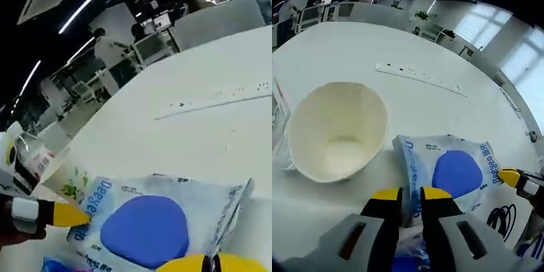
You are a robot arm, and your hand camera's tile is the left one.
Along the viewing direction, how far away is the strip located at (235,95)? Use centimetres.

The strip located at (235,95) sits about 30 centimetres away.

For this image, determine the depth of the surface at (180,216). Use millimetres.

It's about 159 millimetres away.

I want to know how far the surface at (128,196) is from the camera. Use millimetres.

That's 230 millimetres.

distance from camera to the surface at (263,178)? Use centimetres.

Depth: 15 centimetres.

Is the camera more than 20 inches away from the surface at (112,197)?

No

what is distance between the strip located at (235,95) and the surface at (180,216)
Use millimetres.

Roughly 228 millimetres.

